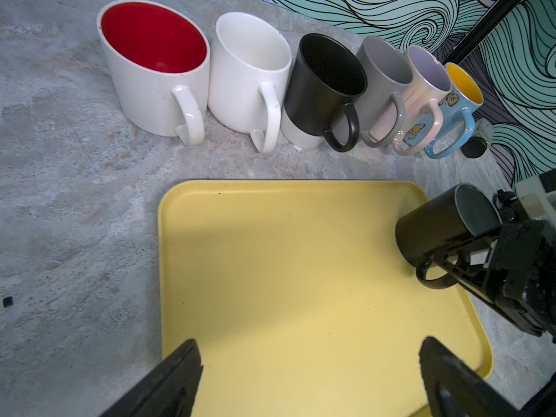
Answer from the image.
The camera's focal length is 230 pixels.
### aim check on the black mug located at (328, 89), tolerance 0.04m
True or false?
False.

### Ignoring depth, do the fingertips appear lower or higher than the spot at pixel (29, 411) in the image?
Higher.

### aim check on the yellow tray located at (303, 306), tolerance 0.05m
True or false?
False.

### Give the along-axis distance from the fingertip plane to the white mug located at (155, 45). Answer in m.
~0.222m.

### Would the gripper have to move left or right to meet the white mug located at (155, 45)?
Left.

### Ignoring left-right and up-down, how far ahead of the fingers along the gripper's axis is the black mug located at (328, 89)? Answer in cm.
~21.0cm.

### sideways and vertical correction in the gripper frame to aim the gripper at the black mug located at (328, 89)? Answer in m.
Right: 0.024m and up: 0.087m.

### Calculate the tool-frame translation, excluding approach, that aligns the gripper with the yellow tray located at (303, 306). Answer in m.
Left: 0.004m and down: 0.103m.

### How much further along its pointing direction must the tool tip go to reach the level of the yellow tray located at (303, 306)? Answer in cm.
~11.9cm.

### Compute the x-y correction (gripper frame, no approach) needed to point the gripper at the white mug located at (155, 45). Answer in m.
Left: 0.151m and up: 0.124m.

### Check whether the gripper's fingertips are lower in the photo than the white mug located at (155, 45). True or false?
True.

